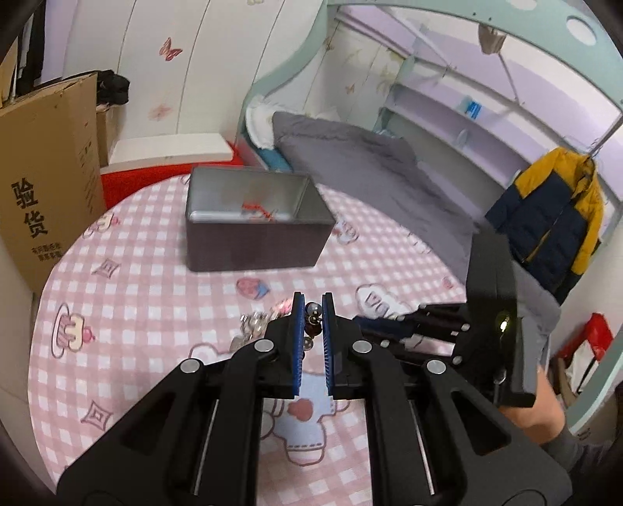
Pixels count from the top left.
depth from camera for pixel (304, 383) Somewhere near 6.7 inches.
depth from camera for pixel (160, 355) Somewhere near 5.6 inches.
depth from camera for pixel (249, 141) Somewhere near 46.4 inches.
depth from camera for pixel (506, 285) Somewhere near 3.4 inches.
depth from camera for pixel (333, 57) Somewhere near 47.5 inches.
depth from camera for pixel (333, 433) Somewhere near 5.6 inches.
